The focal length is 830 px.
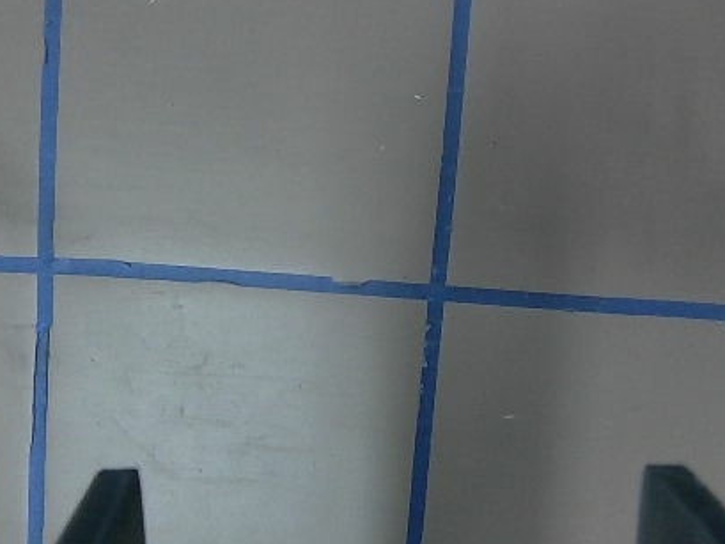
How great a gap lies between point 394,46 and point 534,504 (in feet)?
0.950

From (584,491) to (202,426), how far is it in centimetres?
23.8

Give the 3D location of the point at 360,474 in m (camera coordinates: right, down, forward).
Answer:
(-0.001, 0.125, 0.510)

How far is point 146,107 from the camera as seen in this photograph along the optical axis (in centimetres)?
48.8

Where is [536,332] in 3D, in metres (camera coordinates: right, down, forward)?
(0.104, 0.036, 0.504)

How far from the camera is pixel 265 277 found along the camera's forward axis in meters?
0.498

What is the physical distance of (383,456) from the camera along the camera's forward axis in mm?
509

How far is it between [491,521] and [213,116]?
0.984 ft

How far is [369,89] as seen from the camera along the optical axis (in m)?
0.490

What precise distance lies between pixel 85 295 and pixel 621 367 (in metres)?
0.327

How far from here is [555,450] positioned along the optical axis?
1.676ft

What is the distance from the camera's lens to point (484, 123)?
1.618 feet

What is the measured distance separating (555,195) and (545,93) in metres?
0.060

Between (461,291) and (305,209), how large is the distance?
4.16 inches

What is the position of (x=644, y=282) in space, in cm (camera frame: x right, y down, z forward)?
(16.8, 0.6, 50.3)

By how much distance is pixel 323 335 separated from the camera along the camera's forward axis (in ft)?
1.647

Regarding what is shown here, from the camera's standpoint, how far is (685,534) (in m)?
0.127

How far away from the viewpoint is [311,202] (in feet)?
1.625
